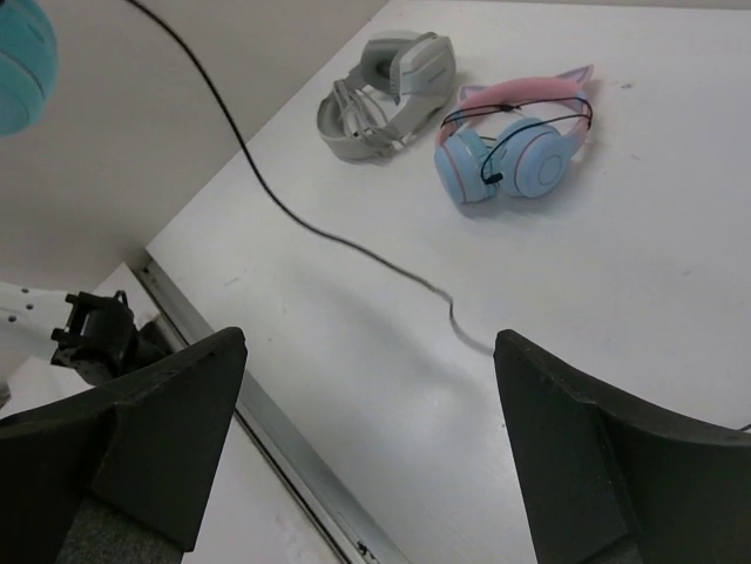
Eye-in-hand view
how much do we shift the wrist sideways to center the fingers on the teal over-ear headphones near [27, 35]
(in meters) Left by 0.172 meters.
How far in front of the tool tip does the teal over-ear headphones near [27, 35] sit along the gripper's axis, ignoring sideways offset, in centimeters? 15.4 centimeters.
